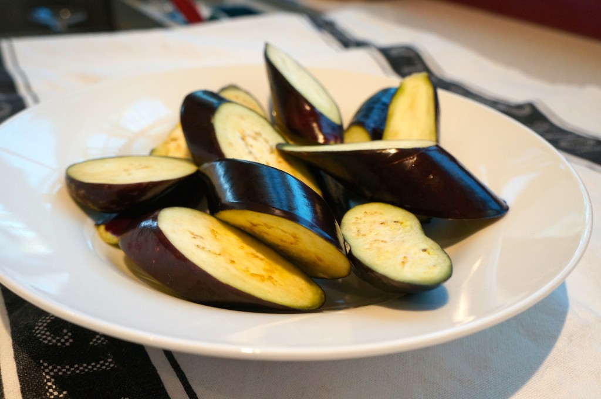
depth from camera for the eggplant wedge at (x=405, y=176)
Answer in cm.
around 31.7 cm
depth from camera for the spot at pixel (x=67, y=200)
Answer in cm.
around 33.6 cm
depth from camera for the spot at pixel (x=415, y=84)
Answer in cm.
around 38.9 cm
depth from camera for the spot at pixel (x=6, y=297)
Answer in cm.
around 31.4 cm
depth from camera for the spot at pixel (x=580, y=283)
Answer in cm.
around 33.9 cm
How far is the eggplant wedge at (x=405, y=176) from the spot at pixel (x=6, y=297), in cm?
around 17.6 cm
